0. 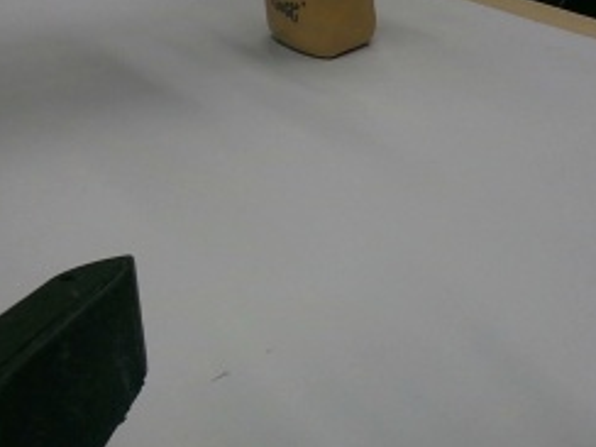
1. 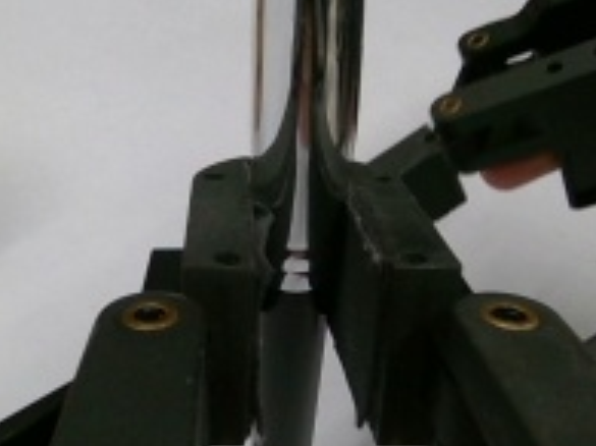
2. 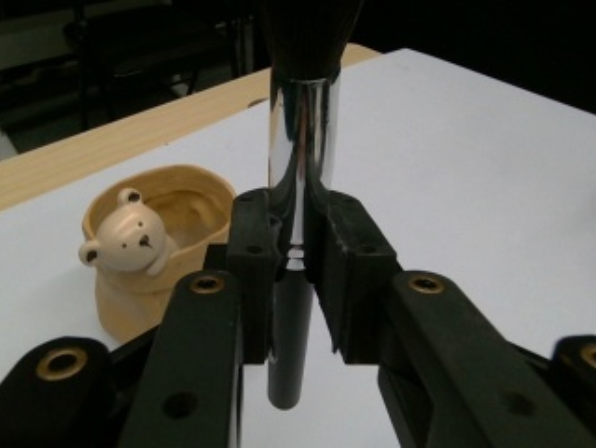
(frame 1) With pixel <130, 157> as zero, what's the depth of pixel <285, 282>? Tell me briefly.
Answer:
-17.0 centimeters, approximately.
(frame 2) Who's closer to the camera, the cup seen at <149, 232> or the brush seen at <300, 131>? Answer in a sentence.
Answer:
The brush is closest.
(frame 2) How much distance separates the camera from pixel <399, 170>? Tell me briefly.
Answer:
Maybe 36.9 centimeters.
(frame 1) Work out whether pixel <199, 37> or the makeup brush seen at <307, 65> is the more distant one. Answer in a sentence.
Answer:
It's pixel <199, 37>.
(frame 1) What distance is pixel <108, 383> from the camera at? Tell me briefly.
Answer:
About 6.3 centimeters from the camera.
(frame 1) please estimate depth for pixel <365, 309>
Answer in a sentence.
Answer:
The depth is 8.5 centimeters.
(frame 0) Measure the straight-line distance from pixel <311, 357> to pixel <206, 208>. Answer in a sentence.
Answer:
The distance is about 10.3 centimeters.
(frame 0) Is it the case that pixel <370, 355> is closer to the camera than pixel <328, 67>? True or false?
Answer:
True
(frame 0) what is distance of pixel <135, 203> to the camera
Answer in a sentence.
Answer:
It's about 27.0 centimeters away.
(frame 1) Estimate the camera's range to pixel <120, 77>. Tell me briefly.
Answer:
About 30.8 centimeters from the camera.
